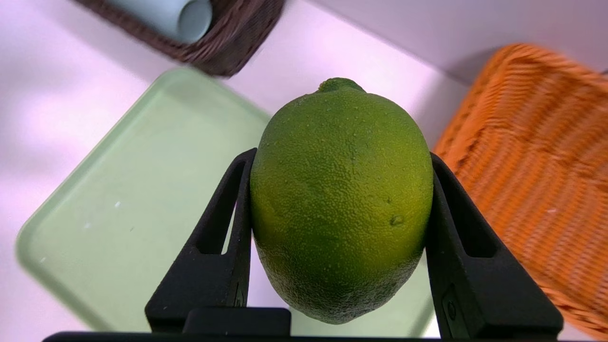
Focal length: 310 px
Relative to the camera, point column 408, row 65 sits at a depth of 14.7 inches.
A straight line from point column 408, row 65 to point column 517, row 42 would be 4.5 inches long.
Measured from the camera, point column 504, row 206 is 12.3 inches away.
